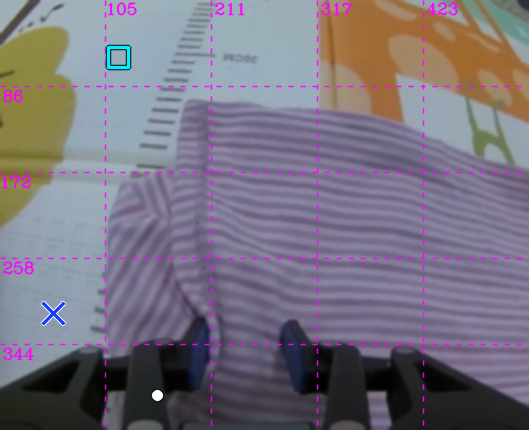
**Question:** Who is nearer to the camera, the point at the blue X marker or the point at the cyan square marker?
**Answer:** the point at the blue X marker

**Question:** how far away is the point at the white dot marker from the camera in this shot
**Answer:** 6.5 centimeters

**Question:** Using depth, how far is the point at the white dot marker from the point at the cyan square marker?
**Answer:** 27.5 centimeters

